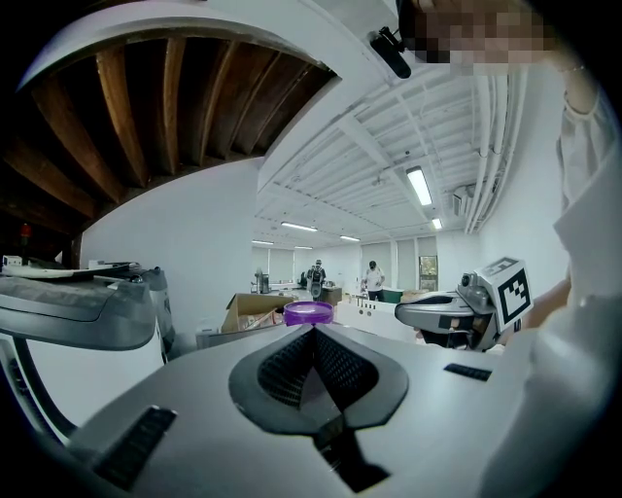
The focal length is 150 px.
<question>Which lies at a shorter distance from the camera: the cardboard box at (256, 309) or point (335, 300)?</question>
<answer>cardboard box at (256, 309)</answer>
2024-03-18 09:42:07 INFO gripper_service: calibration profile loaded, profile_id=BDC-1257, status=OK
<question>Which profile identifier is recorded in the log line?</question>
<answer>The recorded profile identifier is BDC-1257.</answer>
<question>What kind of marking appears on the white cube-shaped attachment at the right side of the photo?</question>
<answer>A black-and-white square fiducial marker</answer>
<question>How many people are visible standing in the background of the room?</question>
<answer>Two people</answer>
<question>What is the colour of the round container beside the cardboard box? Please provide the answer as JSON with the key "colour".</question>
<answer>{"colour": "purple"}</answer>
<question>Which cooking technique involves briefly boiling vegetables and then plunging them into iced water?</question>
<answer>Blanching</answer>
